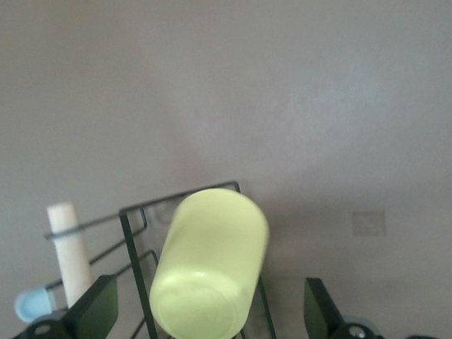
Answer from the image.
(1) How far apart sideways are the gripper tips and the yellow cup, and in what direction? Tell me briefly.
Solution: 0.2 centimeters left.
